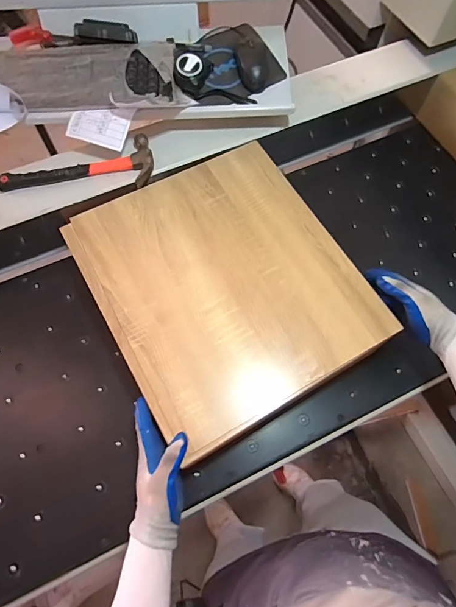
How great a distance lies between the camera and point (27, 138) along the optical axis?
2.020 m

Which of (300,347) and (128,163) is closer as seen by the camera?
(300,347)

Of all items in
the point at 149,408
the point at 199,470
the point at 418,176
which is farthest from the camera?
the point at 418,176

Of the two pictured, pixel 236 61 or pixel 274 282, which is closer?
pixel 274 282

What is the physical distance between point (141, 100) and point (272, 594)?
0.781m

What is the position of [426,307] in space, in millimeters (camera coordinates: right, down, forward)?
(292, 6, 546)

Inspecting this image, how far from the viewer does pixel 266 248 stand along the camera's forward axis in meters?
0.627

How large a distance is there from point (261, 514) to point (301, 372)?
109.2 centimetres

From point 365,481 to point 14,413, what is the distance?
1.330 metres

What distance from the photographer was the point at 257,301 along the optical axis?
1.943 feet

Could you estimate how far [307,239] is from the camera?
2.105 feet

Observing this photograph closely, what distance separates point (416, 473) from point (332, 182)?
1240 mm

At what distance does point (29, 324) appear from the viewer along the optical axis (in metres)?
0.695

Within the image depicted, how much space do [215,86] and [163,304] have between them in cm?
43.3

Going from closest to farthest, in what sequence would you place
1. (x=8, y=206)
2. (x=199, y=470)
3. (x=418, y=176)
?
1. (x=199, y=470)
2. (x=8, y=206)
3. (x=418, y=176)

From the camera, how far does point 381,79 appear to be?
2.570ft

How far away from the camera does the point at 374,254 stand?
764mm

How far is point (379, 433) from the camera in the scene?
1.508 m

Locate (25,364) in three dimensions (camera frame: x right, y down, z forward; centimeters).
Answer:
(-36.3, 11.1, 66.7)

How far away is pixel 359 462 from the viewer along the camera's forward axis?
1.489 meters

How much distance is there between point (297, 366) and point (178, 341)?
7.18 inches

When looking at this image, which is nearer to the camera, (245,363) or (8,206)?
(245,363)

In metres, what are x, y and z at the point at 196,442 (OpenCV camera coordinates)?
(-0.043, 0.193, 0.512)
